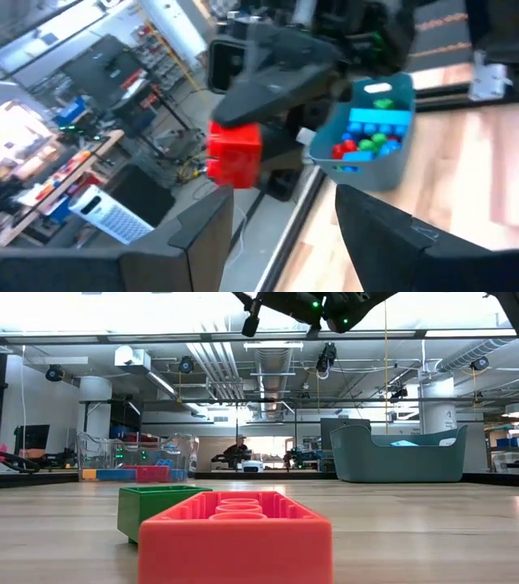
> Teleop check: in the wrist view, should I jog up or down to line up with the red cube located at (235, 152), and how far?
up: 1.2 centimeters
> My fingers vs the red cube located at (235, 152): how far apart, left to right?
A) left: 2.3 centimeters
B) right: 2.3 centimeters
A
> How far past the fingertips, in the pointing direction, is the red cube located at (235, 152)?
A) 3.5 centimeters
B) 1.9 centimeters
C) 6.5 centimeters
B
